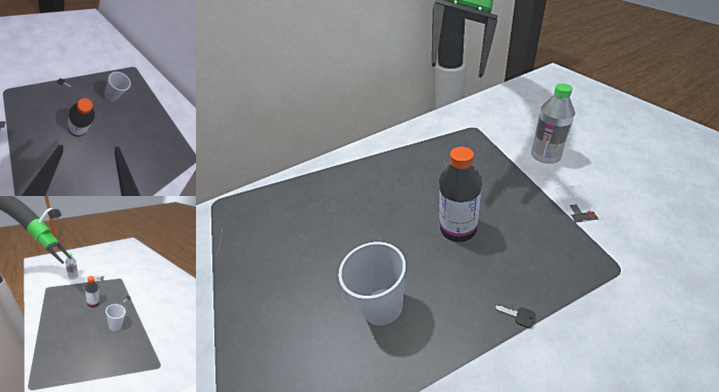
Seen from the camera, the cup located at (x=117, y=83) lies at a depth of 443 mm.
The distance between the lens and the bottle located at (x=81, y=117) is 266 mm.
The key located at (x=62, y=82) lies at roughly 440 mm from the camera.
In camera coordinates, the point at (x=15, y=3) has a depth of 1779 mm.
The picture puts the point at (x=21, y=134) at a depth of 332 mm.
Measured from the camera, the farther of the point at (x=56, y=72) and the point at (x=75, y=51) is the point at (x=75, y=51).
